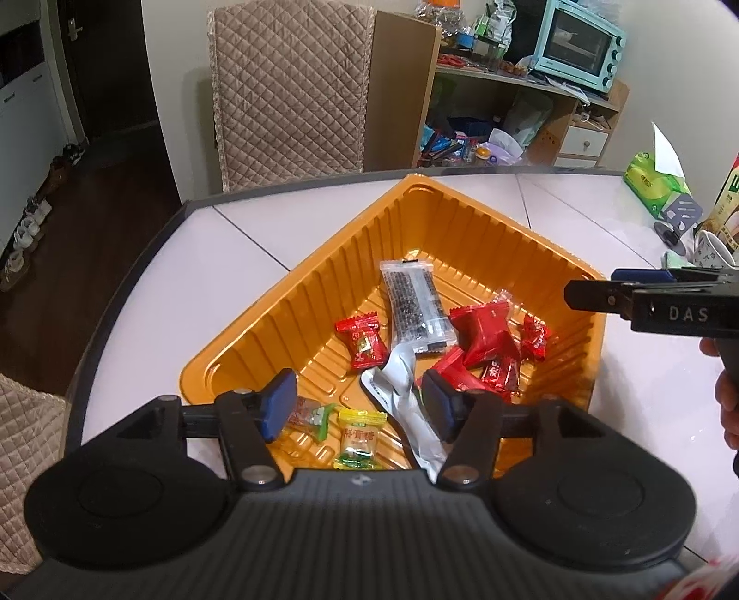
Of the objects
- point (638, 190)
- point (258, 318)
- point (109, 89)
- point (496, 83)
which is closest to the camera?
point (258, 318)

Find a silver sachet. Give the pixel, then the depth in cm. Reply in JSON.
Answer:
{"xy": [402, 393], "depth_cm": 22.2}

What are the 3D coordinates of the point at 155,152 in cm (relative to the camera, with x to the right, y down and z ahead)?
(-134.2, -91.0, 182.1)

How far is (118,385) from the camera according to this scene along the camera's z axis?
0.733 ft

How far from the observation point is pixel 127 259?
1.252 metres

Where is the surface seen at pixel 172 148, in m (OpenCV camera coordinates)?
(-0.679, -0.514, 1.025)

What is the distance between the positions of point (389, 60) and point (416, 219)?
0.856 m

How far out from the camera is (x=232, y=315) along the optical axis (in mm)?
278

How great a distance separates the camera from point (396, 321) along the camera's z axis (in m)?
0.265

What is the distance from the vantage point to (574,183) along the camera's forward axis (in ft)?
1.617

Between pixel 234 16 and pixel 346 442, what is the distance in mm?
919

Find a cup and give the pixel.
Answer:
(707, 249)

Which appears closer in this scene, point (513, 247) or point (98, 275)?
point (513, 247)

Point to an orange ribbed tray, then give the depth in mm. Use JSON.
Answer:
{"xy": [299, 313], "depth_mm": 228}

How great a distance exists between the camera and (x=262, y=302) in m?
0.207

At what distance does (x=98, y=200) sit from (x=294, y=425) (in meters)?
2.062

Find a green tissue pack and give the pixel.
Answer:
[655, 184]

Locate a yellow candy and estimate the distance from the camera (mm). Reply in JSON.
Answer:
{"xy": [359, 436], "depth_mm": 209}

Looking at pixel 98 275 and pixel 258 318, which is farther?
pixel 98 275

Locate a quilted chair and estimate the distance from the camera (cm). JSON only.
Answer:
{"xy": [286, 92], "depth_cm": 79.8}

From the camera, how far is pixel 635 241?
413 mm

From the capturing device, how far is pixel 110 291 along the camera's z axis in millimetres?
1142

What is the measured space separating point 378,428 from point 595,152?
1414mm
